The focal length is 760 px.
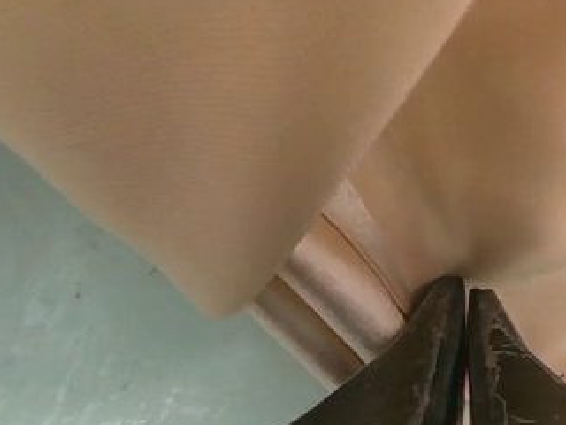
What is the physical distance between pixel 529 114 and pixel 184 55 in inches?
2.23

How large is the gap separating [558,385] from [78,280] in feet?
0.210

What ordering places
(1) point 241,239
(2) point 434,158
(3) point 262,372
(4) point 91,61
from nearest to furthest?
1. (4) point 91,61
2. (1) point 241,239
3. (2) point 434,158
4. (3) point 262,372

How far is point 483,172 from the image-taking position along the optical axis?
12.3 cm

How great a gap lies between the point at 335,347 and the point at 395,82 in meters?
0.060

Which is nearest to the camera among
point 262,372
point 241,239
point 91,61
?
point 91,61

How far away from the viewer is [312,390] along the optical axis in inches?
6.17

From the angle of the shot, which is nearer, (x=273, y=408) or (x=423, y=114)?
(x=423, y=114)

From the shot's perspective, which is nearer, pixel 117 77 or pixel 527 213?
pixel 117 77

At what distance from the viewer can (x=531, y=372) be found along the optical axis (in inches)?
3.62

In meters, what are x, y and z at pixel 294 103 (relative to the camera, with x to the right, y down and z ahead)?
(0.002, -0.012, 0.087)

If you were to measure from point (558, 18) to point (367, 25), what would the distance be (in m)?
0.034

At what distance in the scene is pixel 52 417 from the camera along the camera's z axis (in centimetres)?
12.4

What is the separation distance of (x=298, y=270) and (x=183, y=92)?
46mm

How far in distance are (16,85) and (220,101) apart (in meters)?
0.019

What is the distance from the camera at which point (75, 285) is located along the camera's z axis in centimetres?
11.0

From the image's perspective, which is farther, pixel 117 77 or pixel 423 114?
pixel 423 114

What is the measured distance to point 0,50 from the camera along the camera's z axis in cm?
7.8

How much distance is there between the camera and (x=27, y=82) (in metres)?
0.081

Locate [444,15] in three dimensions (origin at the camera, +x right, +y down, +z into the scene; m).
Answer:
(0.018, -0.022, 0.082)

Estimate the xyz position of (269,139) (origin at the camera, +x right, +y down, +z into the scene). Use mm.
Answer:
(-1, -8, 90)

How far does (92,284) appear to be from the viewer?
0.112 meters

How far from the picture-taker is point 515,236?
13.2 centimetres
